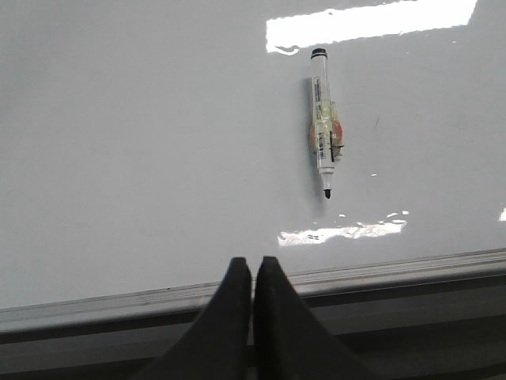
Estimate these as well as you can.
Question: Which horizontal and vertical shift centers the end effector on the marker?
Answer: Right by 64 mm, up by 8 mm

Question: Can you tell how far the marker is from the camera?
Answer: 344 mm

